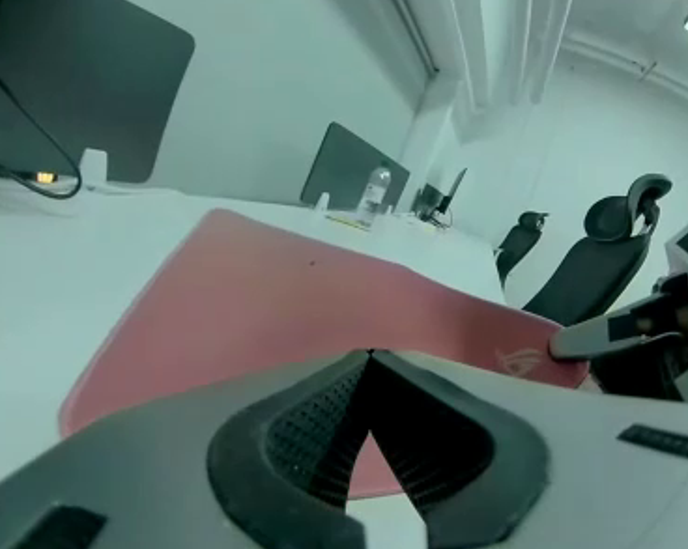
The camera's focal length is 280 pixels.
depth from camera for the spot at x=371, y=6
In centimeters, please.

Roughly 83.3 cm from the viewpoint.

Is the spot at x=318, y=254 in excess of 90 cm from the lens? (Y/N)

N

Please report the distance between the lens and the spot at x=144, y=178. In centimeters, please.

The spot at x=144, y=178 sits about 37.2 cm away.

How far off is the spot at x=165, y=38 from whoever took this picture in centimeters?

Looks like 26.4 cm.

In three-dimensional space, how far apart are the spot at x=165, y=38 and the spot at x=318, y=254 in centimeters?

~40.2 cm

camera to the spot at x=548, y=84 distance pls
In centimeters, please.

I'd estimate 191.5 cm.

The spot at x=616, y=122 closer than 350 cm to the lens? (Y/N)

Y

